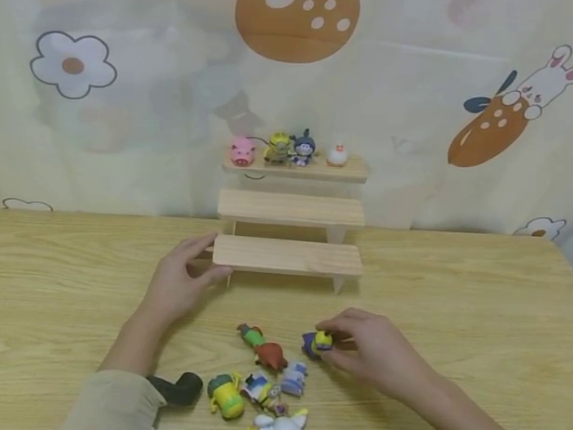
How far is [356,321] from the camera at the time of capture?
0.52m

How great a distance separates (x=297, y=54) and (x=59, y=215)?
1.502ft

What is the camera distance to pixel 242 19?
1.560 ft

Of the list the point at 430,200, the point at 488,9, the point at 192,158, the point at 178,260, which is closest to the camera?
the point at 488,9

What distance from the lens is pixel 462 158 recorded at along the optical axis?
66.3 centimetres

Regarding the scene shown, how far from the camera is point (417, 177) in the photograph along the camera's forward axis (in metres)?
0.69

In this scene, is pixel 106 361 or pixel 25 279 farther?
pixel 25 279

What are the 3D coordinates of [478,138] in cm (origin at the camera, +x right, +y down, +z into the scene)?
(26.4, -11.9, 64.4)

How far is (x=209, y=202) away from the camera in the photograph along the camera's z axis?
71.9 cm

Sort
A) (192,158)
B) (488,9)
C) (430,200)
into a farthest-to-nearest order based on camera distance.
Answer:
(430,200), (192,158), (488,9)

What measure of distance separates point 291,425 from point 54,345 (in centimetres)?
29.0

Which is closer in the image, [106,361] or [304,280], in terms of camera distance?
[106,361]

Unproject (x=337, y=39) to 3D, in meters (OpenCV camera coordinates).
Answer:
(0.057, -0.219, 0.501)

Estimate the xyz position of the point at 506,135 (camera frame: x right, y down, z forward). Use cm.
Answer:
(30.9, -12.5, 66.1)

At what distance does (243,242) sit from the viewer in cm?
63.8

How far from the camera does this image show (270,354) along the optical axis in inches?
21.48

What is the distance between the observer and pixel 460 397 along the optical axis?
0.45 meters

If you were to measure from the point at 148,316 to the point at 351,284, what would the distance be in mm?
289

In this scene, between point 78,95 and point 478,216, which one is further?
point 478,216

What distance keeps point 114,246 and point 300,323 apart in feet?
0.96

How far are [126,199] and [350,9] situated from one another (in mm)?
435

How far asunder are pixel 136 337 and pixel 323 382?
228 mm

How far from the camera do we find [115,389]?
44.9cm
